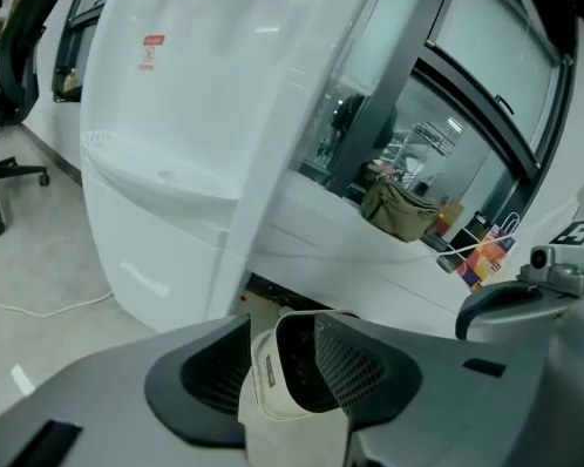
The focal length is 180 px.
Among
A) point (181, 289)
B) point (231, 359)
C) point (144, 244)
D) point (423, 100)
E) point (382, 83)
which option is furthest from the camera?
point (423, 100)

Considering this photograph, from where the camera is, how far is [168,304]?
0.257 m

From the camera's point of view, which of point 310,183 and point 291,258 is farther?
point 310,183

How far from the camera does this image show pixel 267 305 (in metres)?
0.594

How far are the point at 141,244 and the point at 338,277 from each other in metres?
0.498

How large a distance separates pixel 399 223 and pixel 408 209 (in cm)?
5.4

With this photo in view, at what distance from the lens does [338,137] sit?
64.6 centimetres

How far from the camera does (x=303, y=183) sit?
1.957 ft

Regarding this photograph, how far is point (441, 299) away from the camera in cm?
51.9

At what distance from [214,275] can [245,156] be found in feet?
0.454

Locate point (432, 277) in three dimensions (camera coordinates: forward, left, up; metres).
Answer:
(0.492, -0.462, -0.148)

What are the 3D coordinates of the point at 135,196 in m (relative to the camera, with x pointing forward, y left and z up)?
(0.155, 0.175, 0.040)

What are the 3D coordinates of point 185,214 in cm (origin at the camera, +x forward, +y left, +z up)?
(15.7, 10.4, 1.9)

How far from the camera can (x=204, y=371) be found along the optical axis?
0.064m

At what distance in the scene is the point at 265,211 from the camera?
0.149 meters

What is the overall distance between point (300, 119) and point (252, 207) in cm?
7.9

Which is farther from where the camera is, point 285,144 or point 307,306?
point 307,306

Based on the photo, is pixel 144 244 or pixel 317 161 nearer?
pixel 144 244

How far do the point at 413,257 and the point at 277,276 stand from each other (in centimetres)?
44.1

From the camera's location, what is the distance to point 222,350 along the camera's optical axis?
77mm

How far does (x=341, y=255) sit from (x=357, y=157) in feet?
1.169

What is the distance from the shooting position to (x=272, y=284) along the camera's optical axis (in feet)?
1.903

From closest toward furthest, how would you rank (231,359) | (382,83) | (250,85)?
(231,359), (250,85), (382,83)
